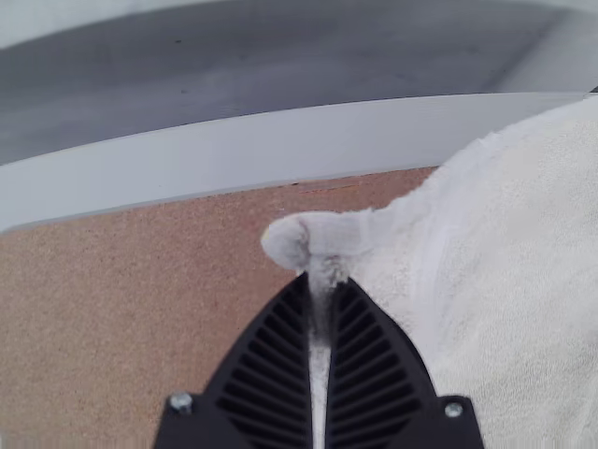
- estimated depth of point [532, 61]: 32.5 inches
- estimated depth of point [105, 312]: 10.4 inches
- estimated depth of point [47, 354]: 9.9 inches
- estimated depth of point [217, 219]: 11.4 inches
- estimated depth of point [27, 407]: 9.5 inches
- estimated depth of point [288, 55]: 27.6 inches
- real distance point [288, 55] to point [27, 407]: 23.5 inches
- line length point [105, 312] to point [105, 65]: 18.4 inches
